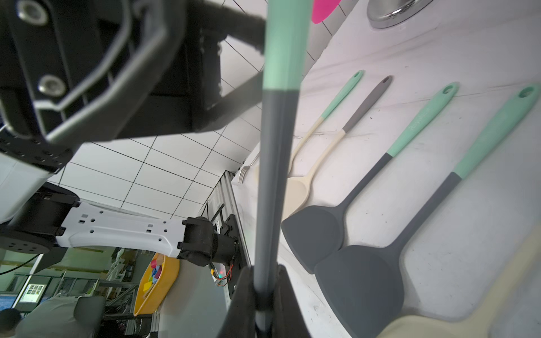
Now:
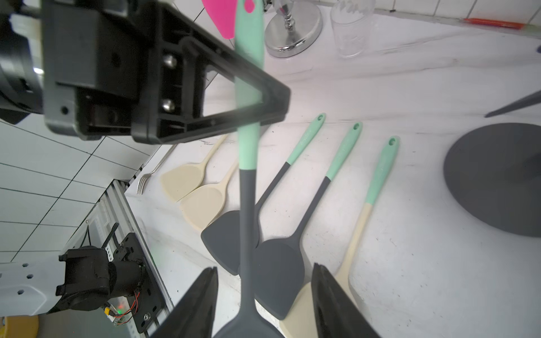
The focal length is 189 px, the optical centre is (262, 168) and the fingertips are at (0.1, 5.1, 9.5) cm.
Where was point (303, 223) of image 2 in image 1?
[407, 234]
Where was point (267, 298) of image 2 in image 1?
[347, 312]
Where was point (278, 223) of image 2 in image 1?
[370, 228]
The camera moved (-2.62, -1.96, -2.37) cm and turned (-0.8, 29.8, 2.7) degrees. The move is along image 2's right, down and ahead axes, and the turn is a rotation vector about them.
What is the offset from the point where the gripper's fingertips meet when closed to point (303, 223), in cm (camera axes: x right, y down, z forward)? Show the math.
Match in image 1: (407, 234)
Lens distortion: small
Corrected for the turn = (407, 234) rotated by (0.8, -29.8, -2.7) degrees = (289, 215)
Parallax in x = 289 − 303 = -14 px
Pixels from centre = 289 − 262 = 27 px
Depth = (focal length × move right − pixels from centre × move ahead) / parallax = (189 × (-2.62) − 27 × (-2.37)) / (-14) = (-495.18 − (-63.99)) / (-14) = -431.19 / (-14) = 30.8 cm
Right of the camera ≈ 6.6 cm
Down from the camera ≈ 8.3 cm
Offset = (right, down, depth) − fingertips = (6.6, 8.3, 30.8) − (0.1, 5.1, 9.5) = (6.5, 3.2, 21.3) cm
Is that point where the fingertips would close? no
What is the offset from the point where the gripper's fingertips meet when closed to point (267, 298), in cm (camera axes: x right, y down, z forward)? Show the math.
Match in image 1: (347, 312)
Lens distortion: small
Corrected for the turn = (347, 312) rotated by (0.8, -29.8, -2.7) degrees = (249, 294)
Parallax in x = 249 − 267 = -18 px
Pixels from centre = 249 − 262 = -13 px
Depth = (focal length × move right − pixels from centre × move ahead) / parallax = (189 × (-2.62) − (-13) × (-2.37)) / (-18) = (-495.18 − 30.81) / (-18) = -525.99 / (-18) = 29.2 cm
Right of the camera ≈ 0.7 cm
Down from the camera ≈ 18.6 cm
Offset = (right, down, depth) − fingertips = (0.7, 18.6, 29.2) − (0.1, 5.1, 9.5) = (0.6, 13.5, 19.7) cm
Is that point where the fingertips would close? no
